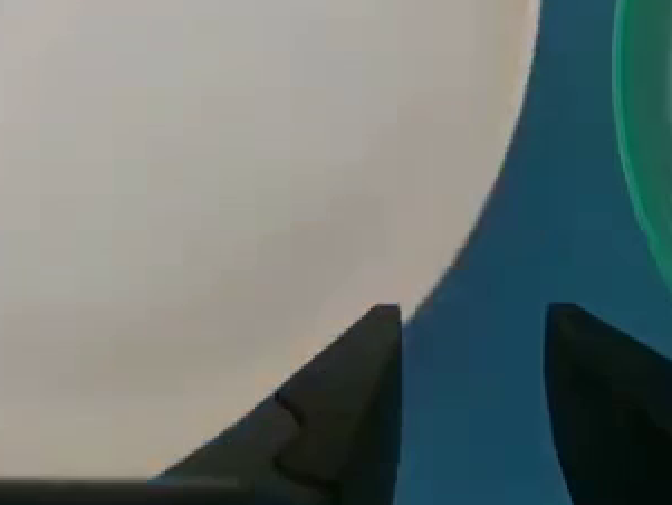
Input: Range to the spot at <454, 144>? A rough figure will do. Reply in plain English.
Output: Around 12 cm.
Input: How far into the scene is the spot at <128, 392>, counting from the camera? A rough figure will do. Reply in plain English.
Output: 14 cm from the camera.
Input: Tell me how far into the scene the spot at <159, 448> sits, measured from the camera. A rough figure will do. Reply in plain English.
Output: 14 cm from the camera.
Input: How far is the spot at <177, 291> from where the picture was taken? A rough figure will do. Reply in plain English.
Output: I'd estimate 14 cm.
Input: In this picture, how far from the camera is the spot at <88, 313>? A rough figure will do. Reply in plain English.
Output: That's 14 cm.
